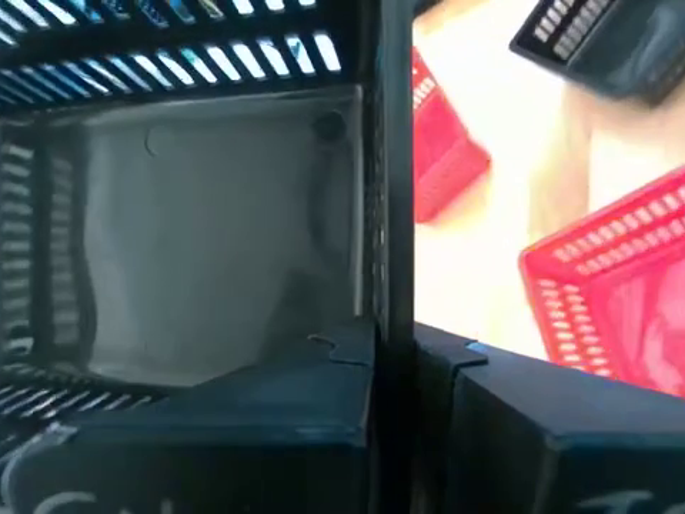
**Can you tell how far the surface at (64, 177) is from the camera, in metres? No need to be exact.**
0.23 m

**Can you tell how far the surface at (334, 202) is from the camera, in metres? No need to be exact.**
0.20 m

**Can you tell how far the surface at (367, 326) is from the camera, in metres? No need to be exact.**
0.10 m

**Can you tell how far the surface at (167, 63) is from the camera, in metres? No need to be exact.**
0.20 m

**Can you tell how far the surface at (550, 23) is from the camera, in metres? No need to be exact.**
0.36 m

